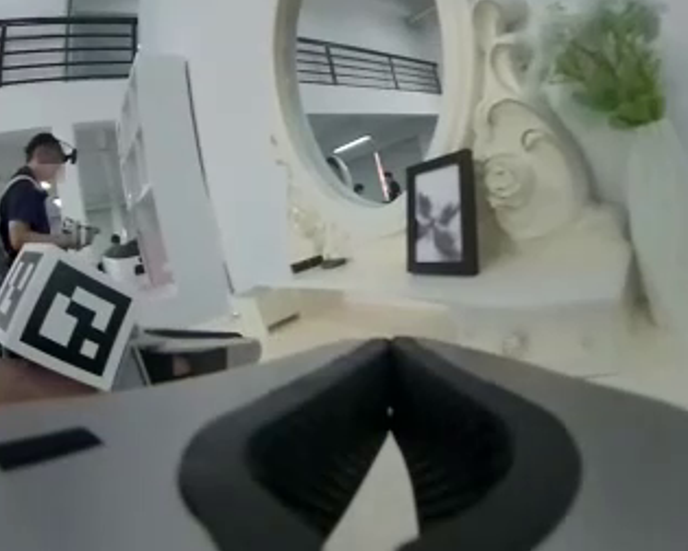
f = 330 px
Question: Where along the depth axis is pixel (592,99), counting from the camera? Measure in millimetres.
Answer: 225

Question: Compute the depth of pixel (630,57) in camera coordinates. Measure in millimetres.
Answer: 176

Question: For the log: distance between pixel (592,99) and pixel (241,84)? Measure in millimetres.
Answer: 1049

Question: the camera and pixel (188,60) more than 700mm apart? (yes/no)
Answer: Yes

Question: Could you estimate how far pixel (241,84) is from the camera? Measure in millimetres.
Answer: 956

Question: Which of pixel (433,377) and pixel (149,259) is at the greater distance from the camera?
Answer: pixel (149,259)

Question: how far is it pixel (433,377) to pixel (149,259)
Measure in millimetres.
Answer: 2134

